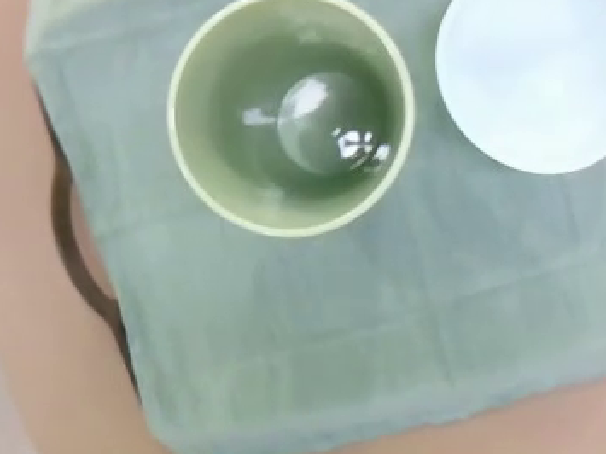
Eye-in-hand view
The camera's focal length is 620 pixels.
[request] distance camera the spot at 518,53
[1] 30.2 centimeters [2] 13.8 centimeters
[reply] 1
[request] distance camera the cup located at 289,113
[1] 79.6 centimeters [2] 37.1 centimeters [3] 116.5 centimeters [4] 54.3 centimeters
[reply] 2
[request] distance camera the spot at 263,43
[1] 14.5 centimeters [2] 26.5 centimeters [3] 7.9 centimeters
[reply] 2
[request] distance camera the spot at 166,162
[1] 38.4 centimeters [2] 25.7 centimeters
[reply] 1
